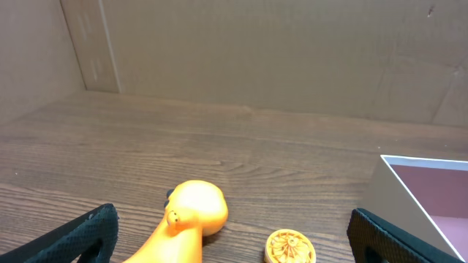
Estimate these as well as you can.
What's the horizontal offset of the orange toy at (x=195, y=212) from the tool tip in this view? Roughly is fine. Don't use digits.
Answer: left by thirty-eight millimetres
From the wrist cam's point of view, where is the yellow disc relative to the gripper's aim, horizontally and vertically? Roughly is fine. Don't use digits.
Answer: right by fifty-six millimetres, down by one hundred forty-four millimetres
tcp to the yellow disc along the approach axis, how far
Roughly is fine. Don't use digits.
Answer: ninety-eight millimetres
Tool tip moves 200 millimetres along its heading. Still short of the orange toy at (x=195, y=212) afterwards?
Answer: no
